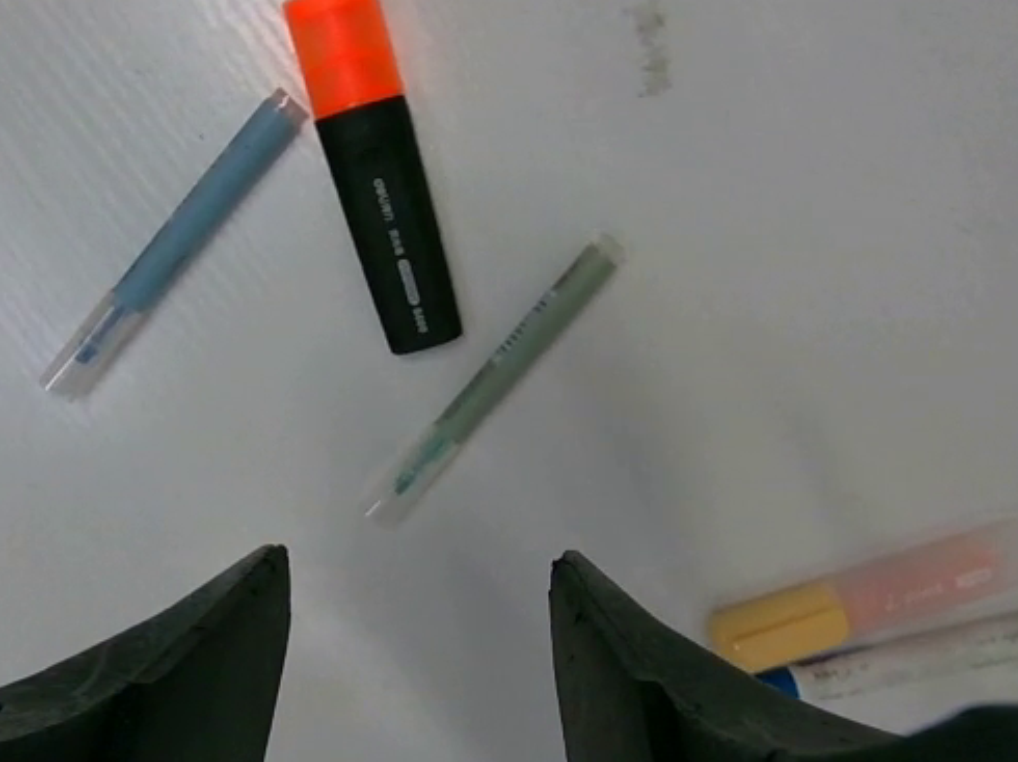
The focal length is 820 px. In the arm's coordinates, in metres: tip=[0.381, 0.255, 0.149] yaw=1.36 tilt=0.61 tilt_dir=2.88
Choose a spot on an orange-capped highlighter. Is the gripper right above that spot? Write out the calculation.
Orange-capped highlighter: at (335, 21)
Going straight down, the gripper lands at: (419, 420)
Gap right in the image ≈ -0.022 m
Gap up in the image ≈ 0.117 m
Image right, in the arm's axes = (cos(yaw), sin(yaw)) = (cos(1.36), sin(1.36)) = (0.209, 0.978)
Image up, in the arm's axes = (-sin(yaw), cos(yaw)) = (-0.978, 0.209)
Move = gap right * image right + gap up * image up = -0.022 * (0.209, 0.978) + 0.117 * (-0.978, 0.209) = (-0.119, 0.003) m
Goal = tip + move = (0.381, 0.255) + (-0.119, 0.003) = (0.262, 0.258) m
Distance to move = sqrt((-0.119)^2 + 0.003^2) = 0.119 m
Lined up (within 0.02 m)? 0.119 >= 0.02, so no
